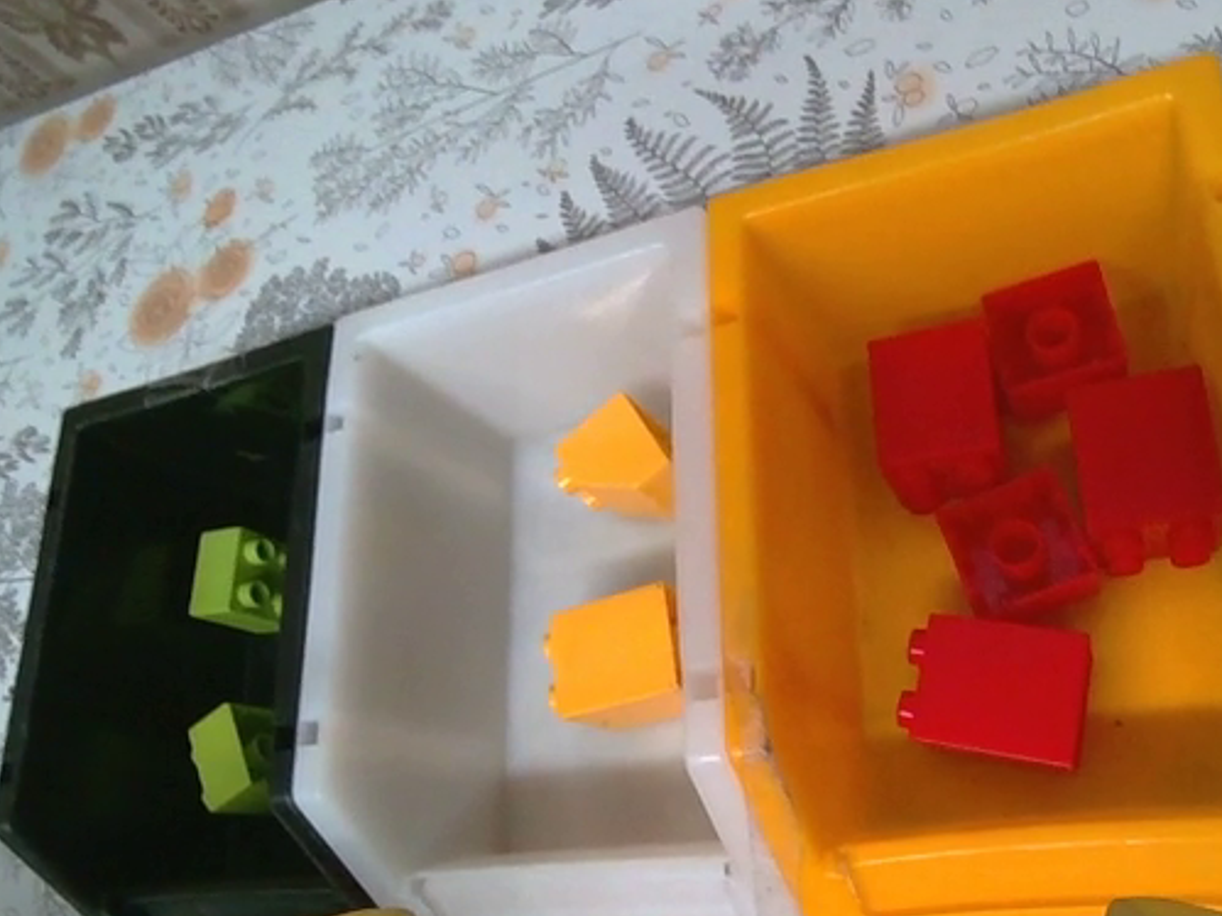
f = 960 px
If you need the longer item, which of the orange bin at (1171, 792) or the red lego at (1002, 684) should you not choose?
the red lego
With depth measured from the camera, does `depth(the studs-up lime green plastic brick at (236, 591)) > depth(the red lego at (1002, 684))` hold?
yes
Someone behind the camera is looking at the studs-up lime green plastic brick at (236, 591). Which way should they turn their head to see the red lego at (1002, 684), right or left?
right
Which way do you tap the red lego at (1002, 684), right or left in this view, to open the gap between it and the studs-up lime green plastic brick at (236, 591)?
right
A robot ignoring depth compares the image sizes of the studs-up lime green plastic brick at (236, 591) and the red lego at (1002, 684). Would it underestimate or overestimate the true size of the studs-up lime green plastic brick at (236, 591) relative to the red lego at (1002, 684)?
underestimate
